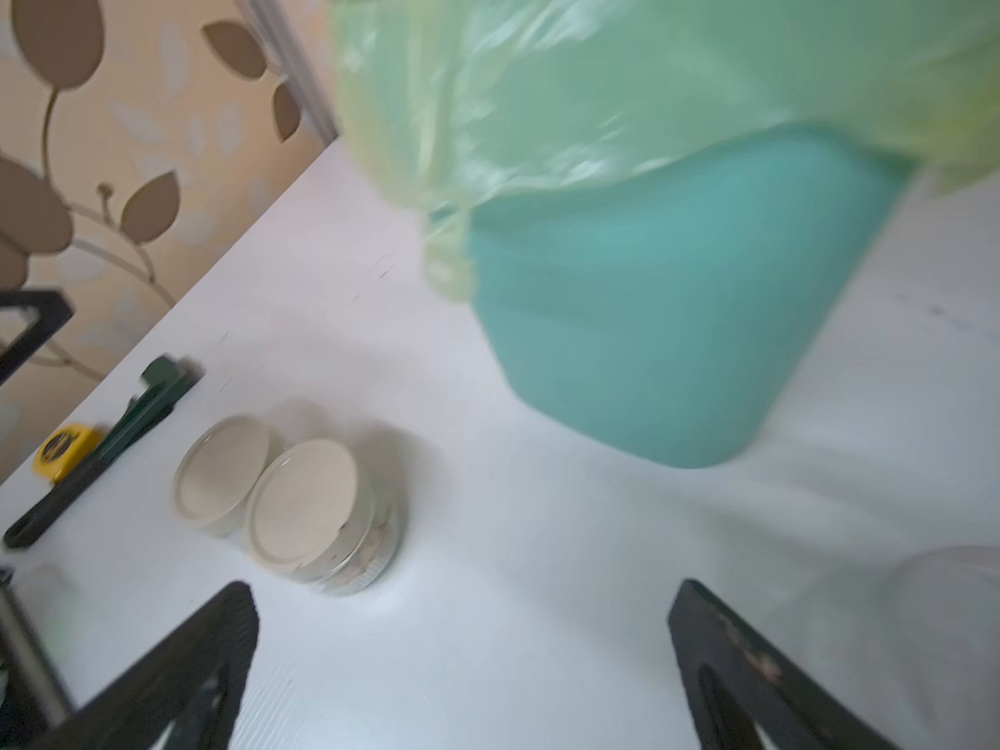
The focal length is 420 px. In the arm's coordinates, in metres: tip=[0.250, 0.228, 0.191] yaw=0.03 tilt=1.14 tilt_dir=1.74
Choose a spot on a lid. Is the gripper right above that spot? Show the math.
Lid: pixel (303, 498)
Where the gripper would land: (557, 674)
Offset right in the image ≈ -0.143 m
Offset up in the image ≈ 0.085 m
Image right, in the arm's axes = (cos(yaw), sin(yaw)) = (cos(0.03), sin(0.03)) = (1.000, 0.030)
Image up, in the arm's axes = (-sin(yaw), cos(yaw)) = (-0.030, 1.000)
Move = offset right * image right + offset up * image up = -0.143 * (1.000, 0.030) + 0.085 * (-0.030, 1.000) = (-0.146, 0.081) m
New position = tip + move = (0.250, 0.228) + (-0.146, 0.081) = (0.104, 0.309) m
Distance to move = sqrt((-0.146)^2 + 0.081^2) = 0.167 m
Lined up (within 0.02 m)? 0.167 >= 0.02, so no
